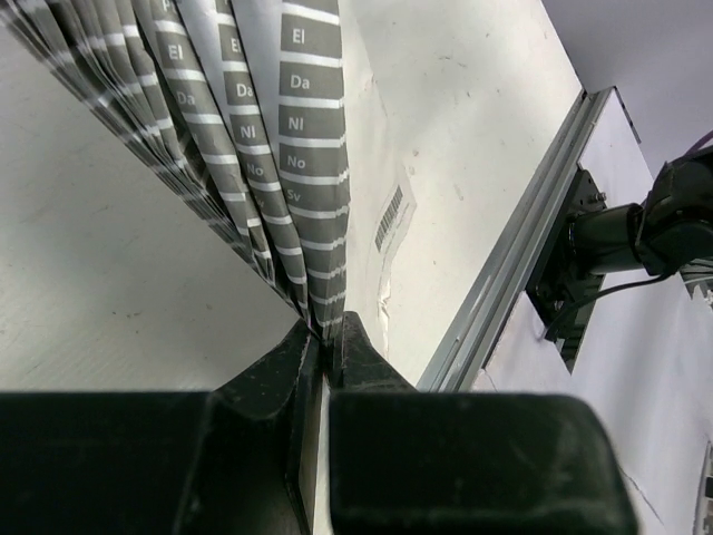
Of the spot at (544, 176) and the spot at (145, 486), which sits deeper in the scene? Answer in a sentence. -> The more distant is the spot at (544, 176).
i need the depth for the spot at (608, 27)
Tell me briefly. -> Close to 0.531 meters.
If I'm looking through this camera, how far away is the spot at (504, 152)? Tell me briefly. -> Depth: 0.398 meters.
